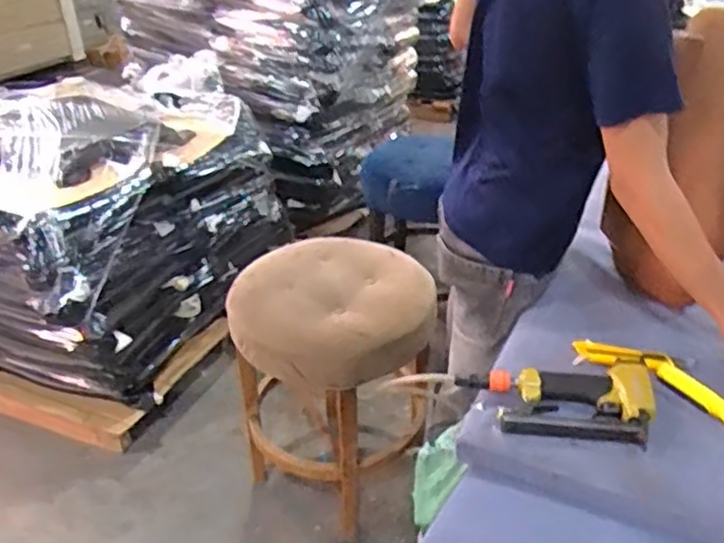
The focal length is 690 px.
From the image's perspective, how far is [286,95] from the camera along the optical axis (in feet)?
8.523

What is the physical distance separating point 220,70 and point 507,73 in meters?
1.870

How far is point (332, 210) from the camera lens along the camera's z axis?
114.55 inches

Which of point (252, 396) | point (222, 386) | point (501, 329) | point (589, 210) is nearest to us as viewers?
point (501, 329)

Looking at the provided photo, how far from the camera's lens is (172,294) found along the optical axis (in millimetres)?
2080

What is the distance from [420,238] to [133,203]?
115.9cm

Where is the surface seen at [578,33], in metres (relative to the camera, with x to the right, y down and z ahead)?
(0.258, -0.284, 0.806)

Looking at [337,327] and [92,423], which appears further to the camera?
[92,423]

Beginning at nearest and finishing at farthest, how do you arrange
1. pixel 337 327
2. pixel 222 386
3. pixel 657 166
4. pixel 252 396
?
1. pixel 657 166
2. pixel 337 327
3. pixel 252 396
4. pixel 222 386

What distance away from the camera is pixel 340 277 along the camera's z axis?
157.7 cm

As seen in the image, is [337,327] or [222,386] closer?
[337,327]

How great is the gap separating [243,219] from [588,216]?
128.7 cm

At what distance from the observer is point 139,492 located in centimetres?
183.4

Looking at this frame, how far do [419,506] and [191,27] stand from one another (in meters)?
2.089

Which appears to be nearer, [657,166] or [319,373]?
[657,166]

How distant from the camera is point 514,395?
0.910m

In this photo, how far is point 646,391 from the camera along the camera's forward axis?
879 millimetres

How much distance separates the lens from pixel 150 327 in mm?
2011

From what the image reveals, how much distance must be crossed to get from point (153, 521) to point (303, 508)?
37.6 centimetres

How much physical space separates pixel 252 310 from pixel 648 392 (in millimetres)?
895

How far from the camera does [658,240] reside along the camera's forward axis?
89.0 centimetres

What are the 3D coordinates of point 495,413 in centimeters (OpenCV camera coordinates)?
(17.5, 18.6, 89.1)

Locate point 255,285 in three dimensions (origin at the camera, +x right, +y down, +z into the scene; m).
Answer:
(-0.238, 0.031, 1.558)
